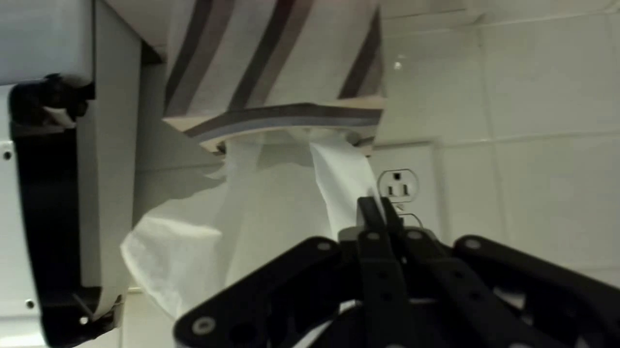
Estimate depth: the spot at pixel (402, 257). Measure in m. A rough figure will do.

Approx. 0.12 m.

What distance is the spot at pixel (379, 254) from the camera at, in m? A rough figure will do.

Approx. 0.11 m.

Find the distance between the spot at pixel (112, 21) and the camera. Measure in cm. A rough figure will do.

Approx. 28 cm.

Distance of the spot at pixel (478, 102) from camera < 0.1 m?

No.

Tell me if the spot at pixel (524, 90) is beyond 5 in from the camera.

Yes.

